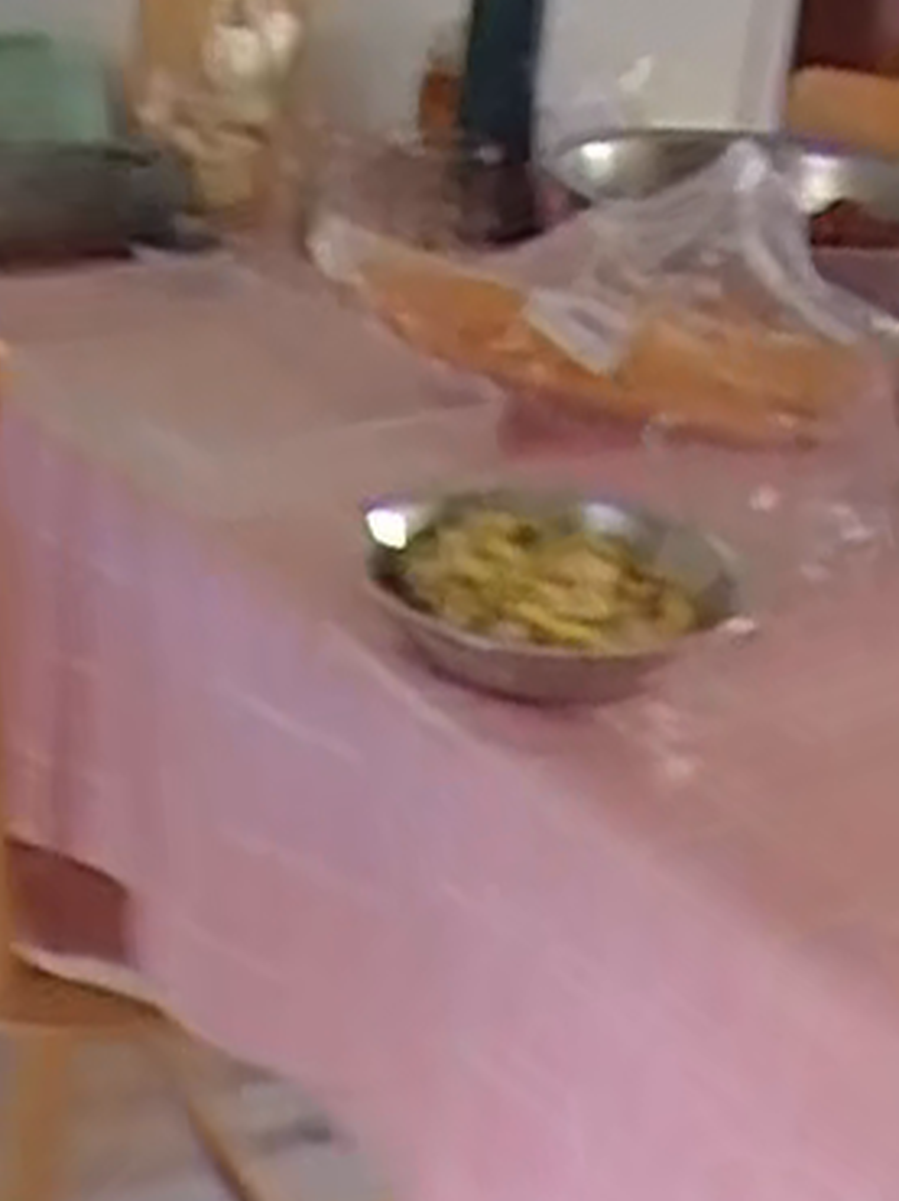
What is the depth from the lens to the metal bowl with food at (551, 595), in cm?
103.0
